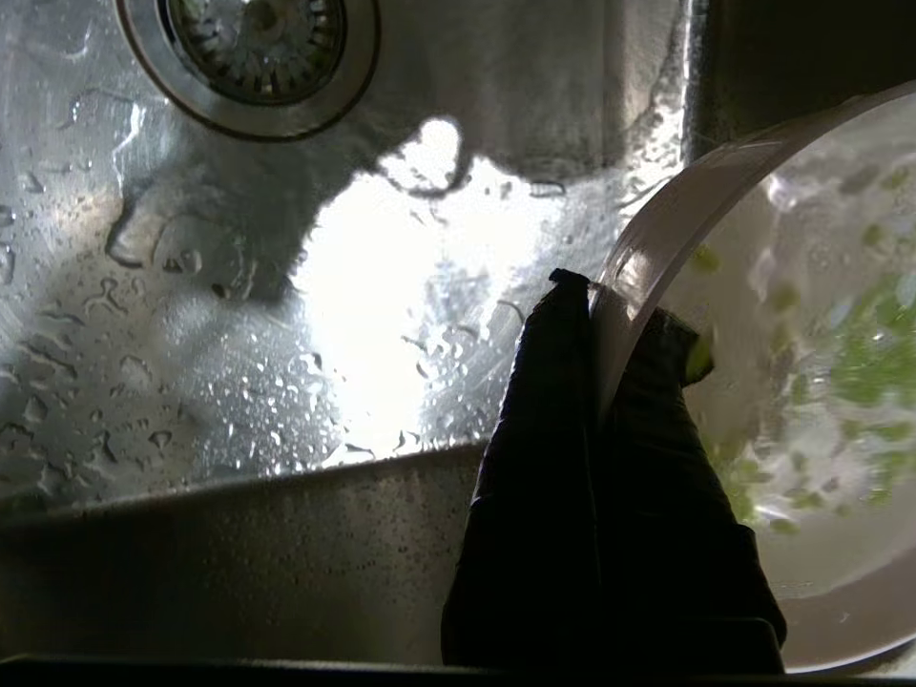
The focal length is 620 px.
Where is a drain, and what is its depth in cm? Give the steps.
Location: (260, 63)
Edge pixels: (146, 69), (371, 69)
Apparent size = 371 - 146 = 225 px
Actual size ~ 10.3 cm
Distance = focal length * actual size / apparent size = 620 * 10.3 / 225 = 28.4 cm
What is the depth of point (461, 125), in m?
0.339
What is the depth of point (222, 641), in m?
0.371
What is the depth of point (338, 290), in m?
0.359
